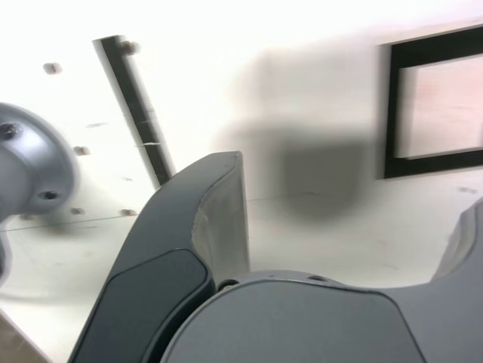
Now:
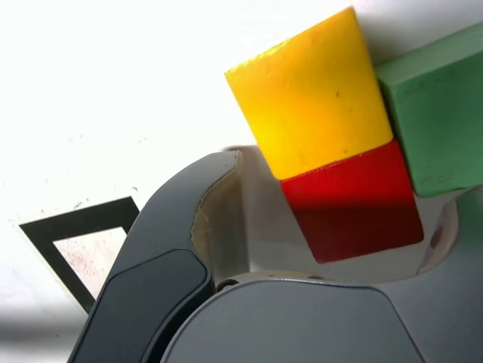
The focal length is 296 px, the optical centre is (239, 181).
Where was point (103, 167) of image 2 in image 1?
out of view
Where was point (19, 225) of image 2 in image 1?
[380, 45]
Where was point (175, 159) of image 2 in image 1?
out of view
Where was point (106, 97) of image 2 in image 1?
out of view
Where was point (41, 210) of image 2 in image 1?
[426, 25]
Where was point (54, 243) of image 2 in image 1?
[407, 69]
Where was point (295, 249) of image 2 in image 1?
out of view
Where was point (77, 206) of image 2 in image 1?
[475, 21]
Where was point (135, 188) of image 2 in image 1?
out of view
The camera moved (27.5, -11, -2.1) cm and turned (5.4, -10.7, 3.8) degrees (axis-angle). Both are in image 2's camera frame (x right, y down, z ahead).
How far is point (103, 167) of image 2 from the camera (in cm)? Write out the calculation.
Same point in image 1: out of view, so can't triangulate
Estimated depth ≈ 16.5 cm
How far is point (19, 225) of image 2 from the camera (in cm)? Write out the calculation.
Same point in image 1: (380, 45)
Lens distortion: small
Without the rotation = (380, 45) rotated by (-5.4, 10.7, -3.8) degrees = (438, 53)
Parallax in x = 438 - 19 = 419 px
Pixels from centre = 438 - 239 = 199 px
Depth = (focal length * move right - pixels from centre * move ahead) / parallax = (296 * 27.5 - 199 * (-2.1)) / 419 = (8140 - (-417.9)) / 419 = 8557.9 / 419 = 20.4 cm
